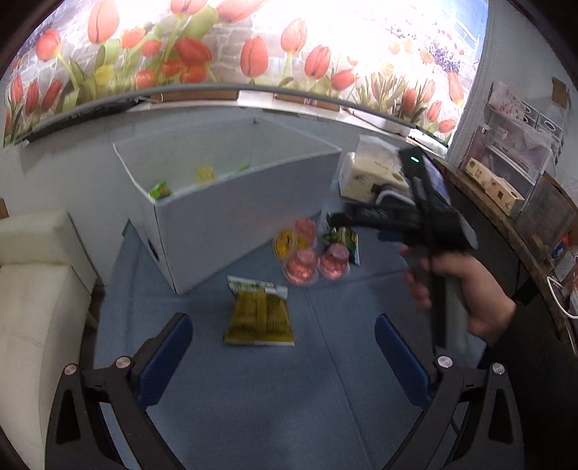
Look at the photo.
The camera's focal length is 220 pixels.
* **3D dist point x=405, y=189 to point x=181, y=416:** 50.4 centimeters
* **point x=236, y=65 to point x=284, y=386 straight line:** 53.9 centimeters
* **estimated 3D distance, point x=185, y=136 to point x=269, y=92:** 22.9 centimeters
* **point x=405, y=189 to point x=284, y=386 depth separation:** 21.9 centimeters
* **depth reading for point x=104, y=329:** 16.7 centimeters
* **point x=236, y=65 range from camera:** 33.5 centimeters
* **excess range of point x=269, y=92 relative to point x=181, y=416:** 26.5 centimeters
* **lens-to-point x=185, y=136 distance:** 30.4 centimeters
